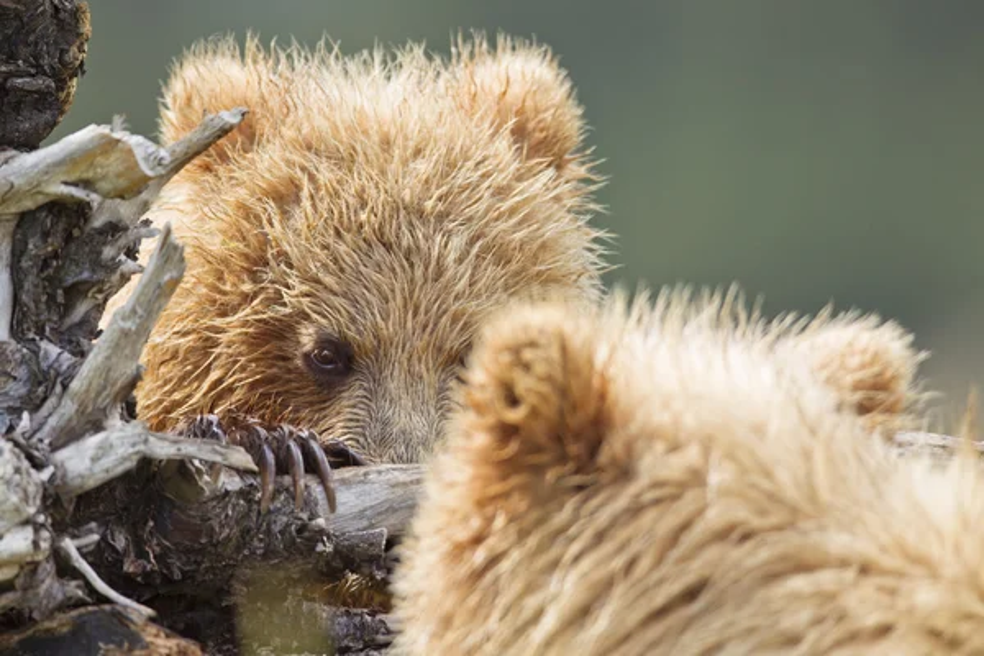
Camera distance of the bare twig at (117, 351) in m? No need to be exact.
0.94
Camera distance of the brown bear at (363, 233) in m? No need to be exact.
1.25
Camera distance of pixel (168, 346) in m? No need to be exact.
1.26
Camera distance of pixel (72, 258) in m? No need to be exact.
1.00
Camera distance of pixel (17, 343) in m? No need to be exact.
0.96
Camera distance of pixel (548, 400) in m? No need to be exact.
0.81
